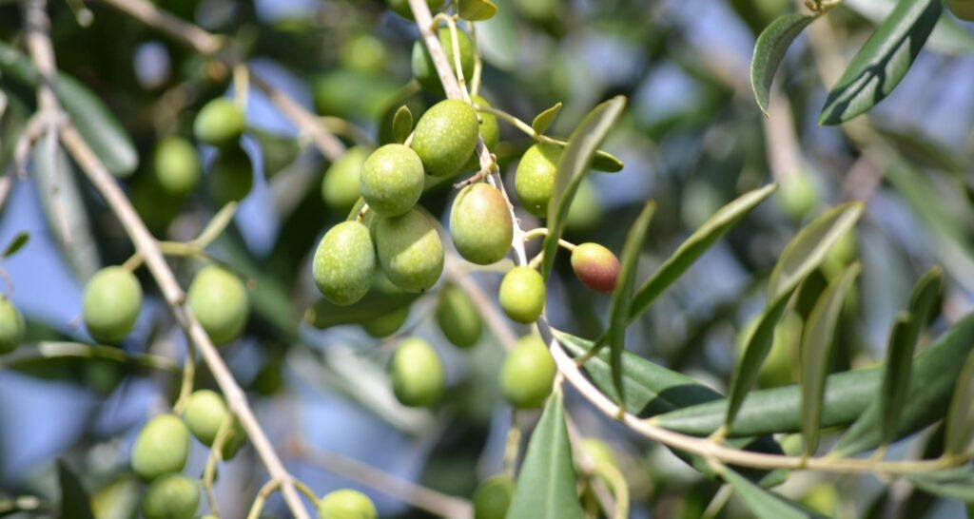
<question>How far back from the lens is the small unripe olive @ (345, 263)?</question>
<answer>It's roughly 428 millimeters from the lens.</answer>
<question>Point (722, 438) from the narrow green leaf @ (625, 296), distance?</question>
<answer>My estimate is 45 millimeters.</answer>
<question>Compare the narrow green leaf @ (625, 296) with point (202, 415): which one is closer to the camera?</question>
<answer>The narrow green leaf @ (625, 296).</answer>
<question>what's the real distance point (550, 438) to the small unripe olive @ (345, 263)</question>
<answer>approx 65 millimeters</answer>
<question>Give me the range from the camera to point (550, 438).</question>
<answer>Maybe 424 millimeters.</answer>
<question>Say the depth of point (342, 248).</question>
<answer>The depth is 429 millimeters.</answer>
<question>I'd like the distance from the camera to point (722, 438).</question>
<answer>I'd estimate 419 millimeters.</answer>
